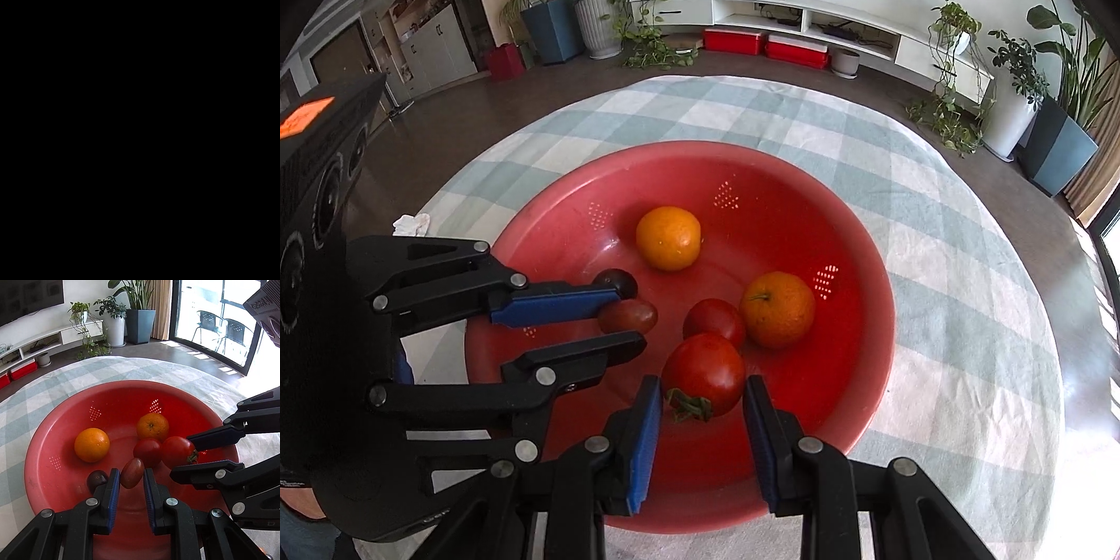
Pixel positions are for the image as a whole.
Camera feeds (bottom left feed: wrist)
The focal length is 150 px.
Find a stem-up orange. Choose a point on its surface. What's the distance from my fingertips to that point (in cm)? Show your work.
Where the fingertips would meet: at (130, 474), depth ≈ 13.1 cm
Stem-up orange: at (152, 427), depth ≈ 16.9 cm
Ahead = object depth − fingertip depth = 16.9 − 13.1 = 3.8 cm
Right of the fingertips ≈ 2.5 cm
Down from the fingertips ≈ -4.4 cm
Straight-line distance = √(ahead² + right² + down²) = √(3.8² + 2.5² + (-4.4)²) = 6.3 cm
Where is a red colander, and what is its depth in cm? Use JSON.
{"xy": [58, 435], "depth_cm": 14.8}
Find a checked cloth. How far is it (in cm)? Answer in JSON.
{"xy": [15, 405], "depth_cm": 25.0}
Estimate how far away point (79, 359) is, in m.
1.519
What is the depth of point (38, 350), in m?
1.317
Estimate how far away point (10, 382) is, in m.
1.325
